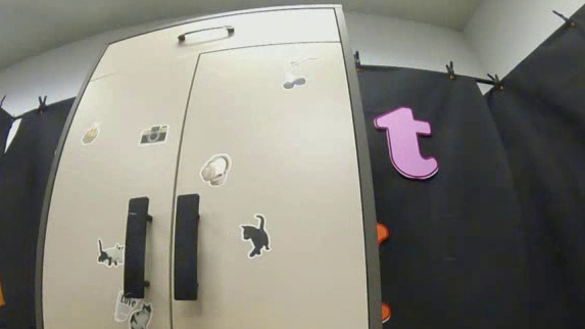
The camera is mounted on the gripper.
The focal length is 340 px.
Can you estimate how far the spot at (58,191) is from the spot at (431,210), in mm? That's roughly 890 millimetres.
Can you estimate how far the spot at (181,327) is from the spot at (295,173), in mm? That's roughly 274 millimetres.
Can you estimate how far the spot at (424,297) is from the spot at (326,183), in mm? That's roughly 558 millimetres.
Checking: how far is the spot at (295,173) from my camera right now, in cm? Maybe 43.3 centimetres.
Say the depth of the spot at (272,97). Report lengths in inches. About 19.6 inches.
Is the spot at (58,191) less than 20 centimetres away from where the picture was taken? no
